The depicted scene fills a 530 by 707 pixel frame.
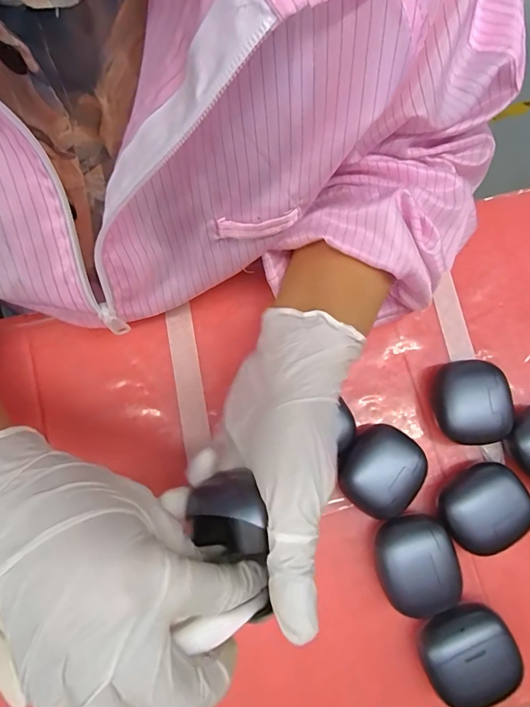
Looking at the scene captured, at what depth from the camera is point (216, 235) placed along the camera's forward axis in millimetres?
215

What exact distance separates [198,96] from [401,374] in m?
0.23

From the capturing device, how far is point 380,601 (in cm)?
25.6

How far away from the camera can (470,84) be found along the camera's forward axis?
21.8 cm

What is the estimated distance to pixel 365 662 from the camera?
25.6 cm

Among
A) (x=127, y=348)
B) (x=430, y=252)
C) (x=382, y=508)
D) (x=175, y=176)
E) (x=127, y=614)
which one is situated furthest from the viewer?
(x=127, y=348)

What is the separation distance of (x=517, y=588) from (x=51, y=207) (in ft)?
1.19

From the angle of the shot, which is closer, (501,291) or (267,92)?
(267,92)

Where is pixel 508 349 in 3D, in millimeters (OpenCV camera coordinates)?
(186, -3, 301)

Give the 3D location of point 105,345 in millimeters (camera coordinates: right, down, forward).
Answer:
(-122, -6, 301)

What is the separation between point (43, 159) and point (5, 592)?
185 mm

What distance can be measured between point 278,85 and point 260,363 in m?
0.12

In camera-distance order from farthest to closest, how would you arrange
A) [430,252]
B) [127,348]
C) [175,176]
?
[127,348] > [430,252] > [175,176]

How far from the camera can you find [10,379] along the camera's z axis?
0.28 meters

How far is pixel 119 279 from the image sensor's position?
0.21 meters

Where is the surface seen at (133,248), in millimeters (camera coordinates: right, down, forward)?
(-71, -56, 211)

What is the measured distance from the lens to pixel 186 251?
225 mm

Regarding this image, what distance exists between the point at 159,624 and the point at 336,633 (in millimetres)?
161

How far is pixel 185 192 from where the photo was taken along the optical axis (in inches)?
7.87

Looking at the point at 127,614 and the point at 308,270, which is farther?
the point at 308,270

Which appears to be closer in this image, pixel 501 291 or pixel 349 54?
pixel 349 54

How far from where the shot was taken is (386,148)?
240mm

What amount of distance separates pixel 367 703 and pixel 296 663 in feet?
0.17
